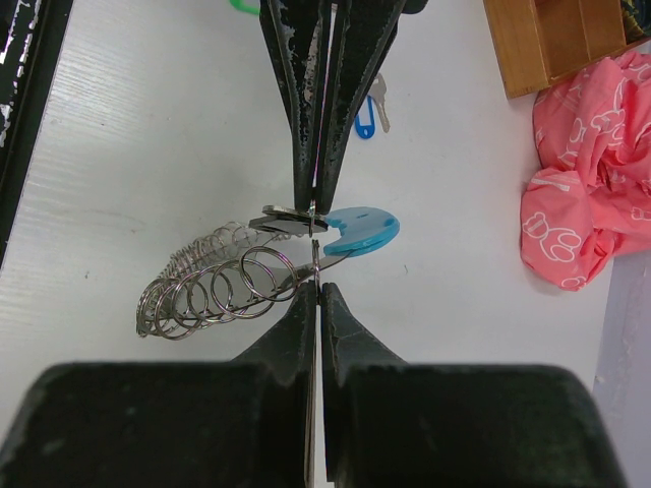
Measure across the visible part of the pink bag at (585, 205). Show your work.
Physical span: about 23.8 cm
Edges: (585, 68), (585, 283)
Span in the image = 283 - 68 = 215 px
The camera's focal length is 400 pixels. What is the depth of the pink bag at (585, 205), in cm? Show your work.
Depth = focal length * physical span / span in the image = 400 * 23.8 / 215 = 44.3 cm
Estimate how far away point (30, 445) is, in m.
0.030
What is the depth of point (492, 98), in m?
0.434
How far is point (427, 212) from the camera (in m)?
0.394
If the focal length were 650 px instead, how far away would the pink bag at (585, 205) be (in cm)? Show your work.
Depth = focal length * physical span / span in the image = 650 * 23.8 / 215 = 72.0 cm
